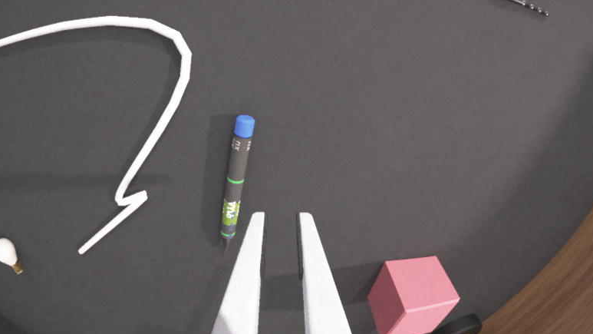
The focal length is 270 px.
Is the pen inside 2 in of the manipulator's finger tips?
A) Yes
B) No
A
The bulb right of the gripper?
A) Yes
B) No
B
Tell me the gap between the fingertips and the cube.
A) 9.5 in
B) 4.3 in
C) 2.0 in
B
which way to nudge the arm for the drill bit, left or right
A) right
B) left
A
